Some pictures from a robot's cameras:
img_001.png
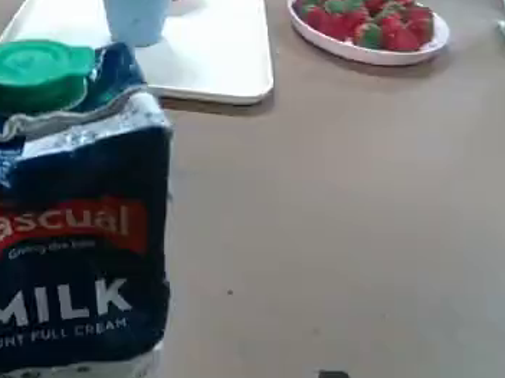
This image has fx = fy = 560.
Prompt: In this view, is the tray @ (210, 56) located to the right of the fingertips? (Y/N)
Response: Y

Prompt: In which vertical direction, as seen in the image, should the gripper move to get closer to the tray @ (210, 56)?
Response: up

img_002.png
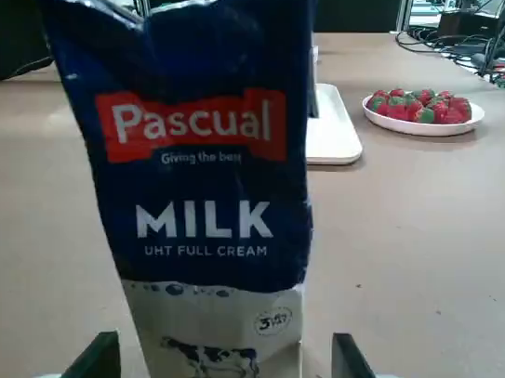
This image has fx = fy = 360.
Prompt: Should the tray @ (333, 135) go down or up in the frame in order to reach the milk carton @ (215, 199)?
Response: down

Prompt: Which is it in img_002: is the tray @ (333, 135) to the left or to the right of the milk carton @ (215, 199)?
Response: right

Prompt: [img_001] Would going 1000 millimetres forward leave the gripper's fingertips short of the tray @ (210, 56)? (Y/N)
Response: N

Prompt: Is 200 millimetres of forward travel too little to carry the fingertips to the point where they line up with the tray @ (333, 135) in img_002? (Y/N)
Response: Y

